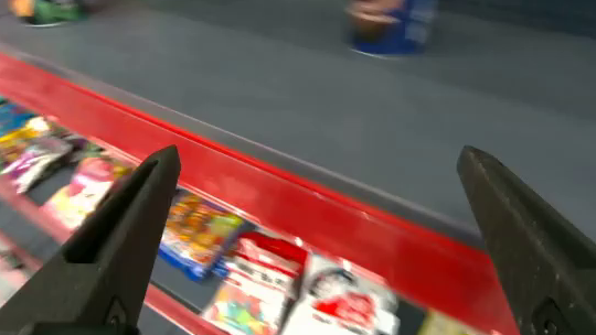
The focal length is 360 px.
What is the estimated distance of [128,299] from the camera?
8.7cm

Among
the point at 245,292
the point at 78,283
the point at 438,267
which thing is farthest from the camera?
the point at 245,292

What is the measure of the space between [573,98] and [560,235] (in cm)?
24.6

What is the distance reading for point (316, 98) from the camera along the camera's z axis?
0.911 ft

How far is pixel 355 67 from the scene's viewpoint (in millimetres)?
312

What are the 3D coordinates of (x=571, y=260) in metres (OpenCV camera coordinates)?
(0.062, 0.021, 0.084)

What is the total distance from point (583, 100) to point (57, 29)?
1.594 ft

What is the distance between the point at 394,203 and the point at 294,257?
433mm

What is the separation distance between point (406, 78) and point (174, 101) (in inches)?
7.24

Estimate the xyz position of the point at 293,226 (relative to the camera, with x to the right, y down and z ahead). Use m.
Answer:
(-0.003, 0.035, 0.214)

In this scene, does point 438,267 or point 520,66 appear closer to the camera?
point 438,267

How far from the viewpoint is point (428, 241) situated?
0.178 metres

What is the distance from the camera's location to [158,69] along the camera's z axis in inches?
12.36

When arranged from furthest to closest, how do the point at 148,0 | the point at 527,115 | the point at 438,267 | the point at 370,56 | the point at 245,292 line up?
the point at 245,292 → the point at 148,0 → the point at 370,56 → the point at 527,115 → the point at 438,267

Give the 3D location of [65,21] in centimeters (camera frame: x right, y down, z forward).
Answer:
(-25.1, -15.8, 38.7)

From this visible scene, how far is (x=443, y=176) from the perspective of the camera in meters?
0.207

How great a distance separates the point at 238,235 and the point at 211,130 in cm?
42.3

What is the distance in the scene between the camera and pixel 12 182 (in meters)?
0.783

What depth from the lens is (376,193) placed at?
193 mm

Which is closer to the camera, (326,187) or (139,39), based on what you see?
(326,187)

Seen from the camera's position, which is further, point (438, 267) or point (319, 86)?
point (319, 86)

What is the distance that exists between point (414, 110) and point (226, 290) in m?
0.450

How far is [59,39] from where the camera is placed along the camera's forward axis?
1.184 ft
